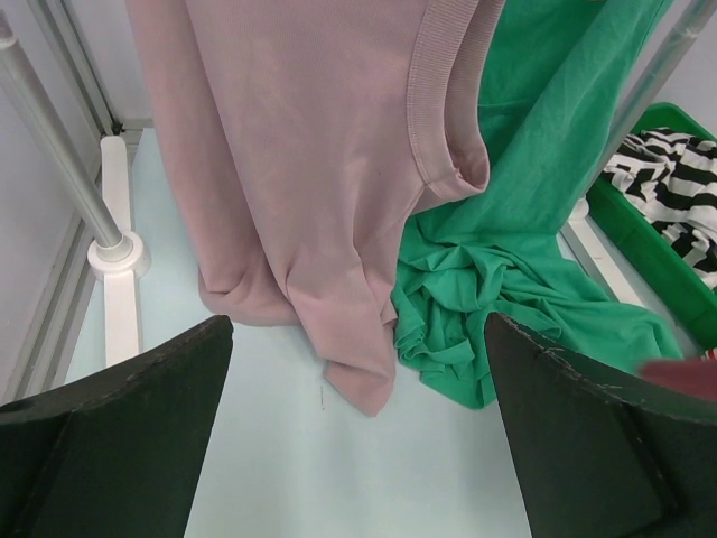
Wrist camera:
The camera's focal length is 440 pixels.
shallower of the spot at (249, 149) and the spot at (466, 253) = spot at (249, 149)
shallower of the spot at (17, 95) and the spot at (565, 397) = spot at (565, 397)
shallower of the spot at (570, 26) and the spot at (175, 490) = spot at (175, 490)
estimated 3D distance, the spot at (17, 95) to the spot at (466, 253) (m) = 0.401
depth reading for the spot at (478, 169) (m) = 0.339
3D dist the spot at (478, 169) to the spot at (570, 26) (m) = 0.112
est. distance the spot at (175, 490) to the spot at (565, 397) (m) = 0.093
